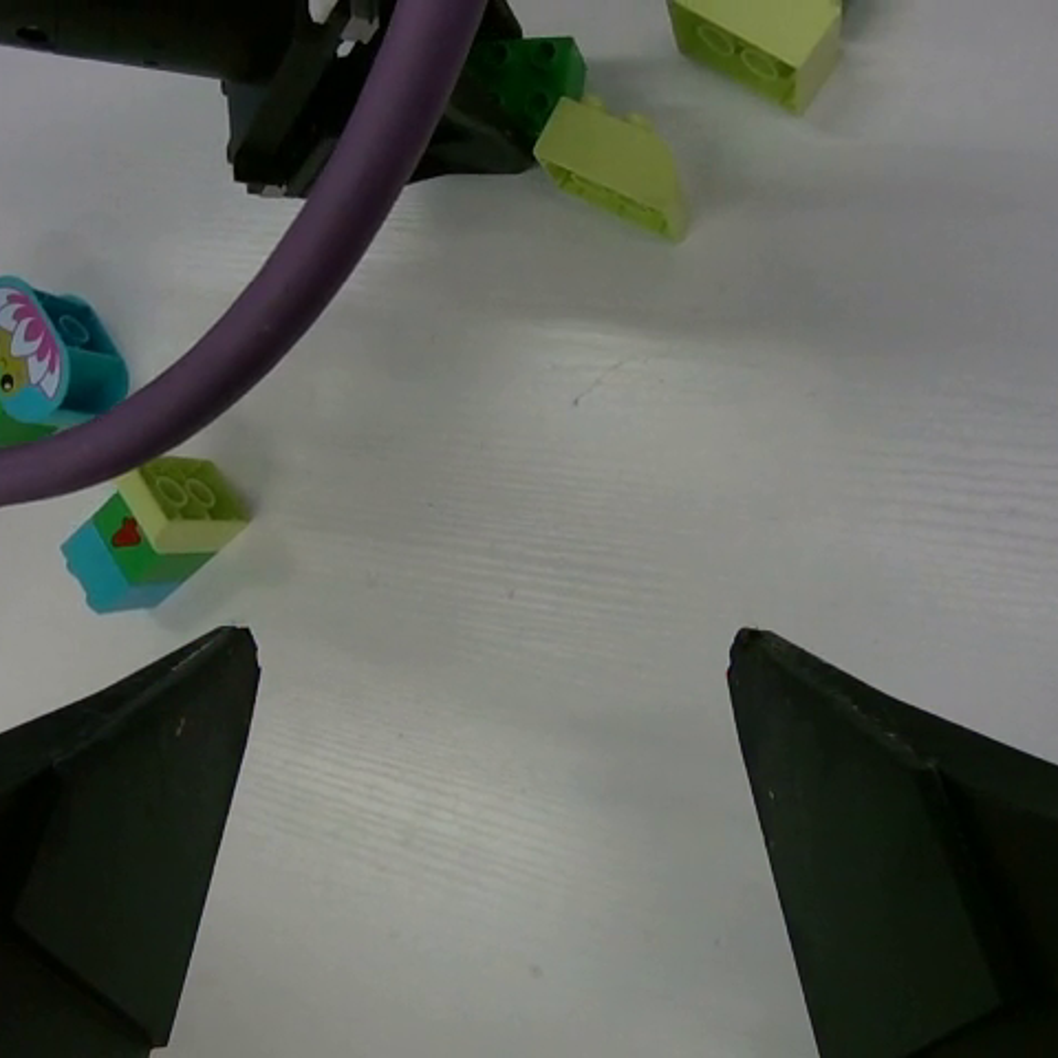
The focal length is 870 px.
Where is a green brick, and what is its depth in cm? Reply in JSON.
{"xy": [776, 45], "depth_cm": 24.1}
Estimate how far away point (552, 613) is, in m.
0.29
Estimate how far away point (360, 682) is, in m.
0.32
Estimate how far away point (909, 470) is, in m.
0.26
